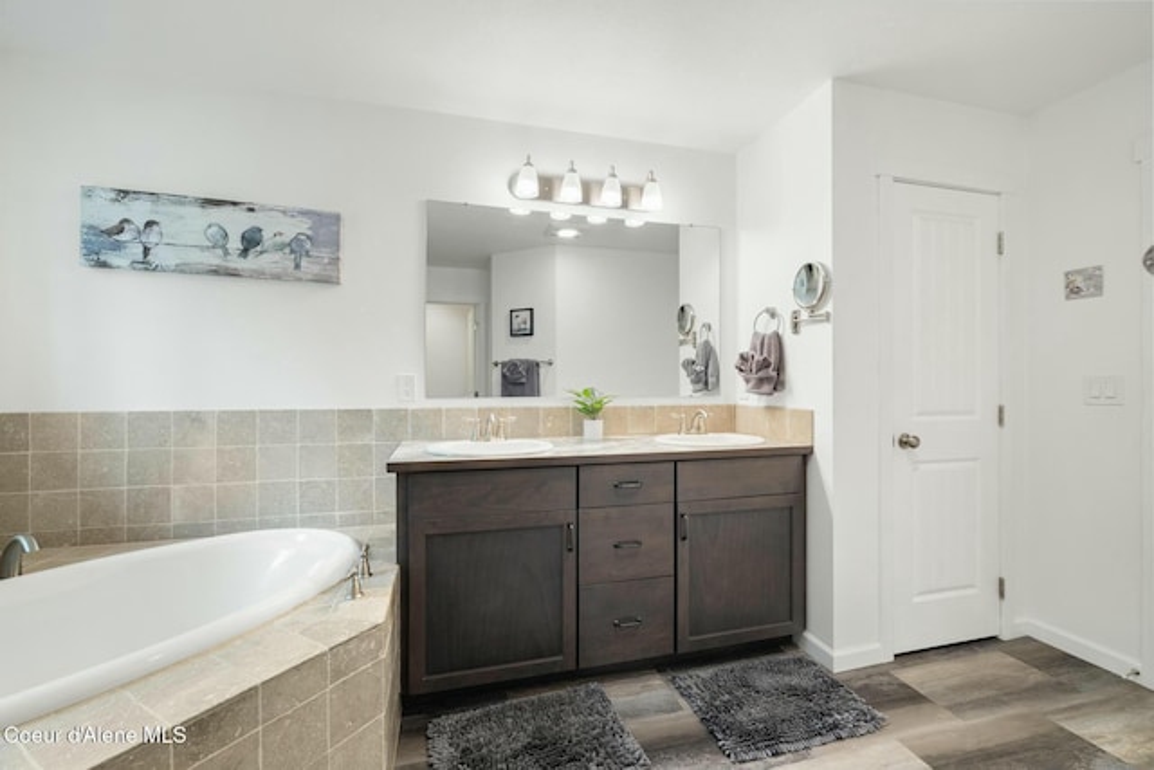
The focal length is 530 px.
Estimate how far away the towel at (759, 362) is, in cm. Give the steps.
Edges: (759, 331), (759, 395)
True size ≈ 29.4 cm
Apparent size = 395 - 331 = 64 px
Depth = focal length × true size / apparent size = 530 × 29.4 / 64 = 243.5 cm
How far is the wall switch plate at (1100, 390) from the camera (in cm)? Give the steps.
Edges: (1083, 390), (1123, 390)
True size ≈ 16.3 cm
Apparent size = 1123 - 1083 = 40 px
Depth = focal length × true size / apparent size = 530 × 16.3 / 40 = 216.0 cm
